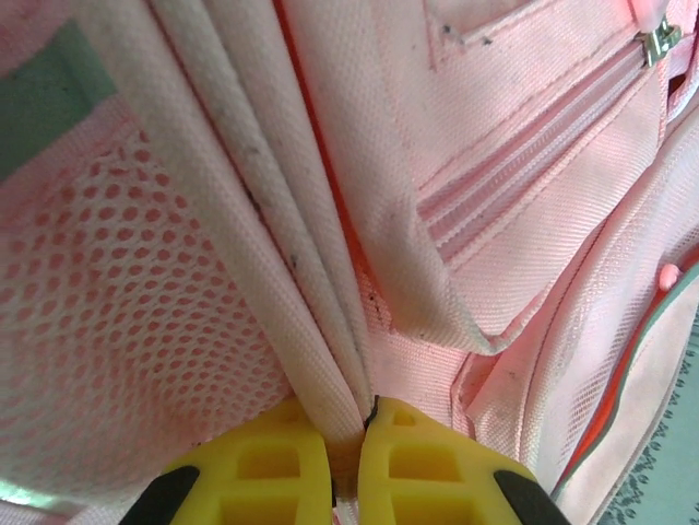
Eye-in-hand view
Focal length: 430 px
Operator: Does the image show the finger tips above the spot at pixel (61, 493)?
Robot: Yes.
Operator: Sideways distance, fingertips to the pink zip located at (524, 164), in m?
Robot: Close to 0.057 m right.
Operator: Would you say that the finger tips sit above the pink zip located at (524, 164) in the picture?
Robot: No.
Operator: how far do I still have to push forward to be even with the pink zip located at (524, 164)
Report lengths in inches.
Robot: That'd be 2.7 in.
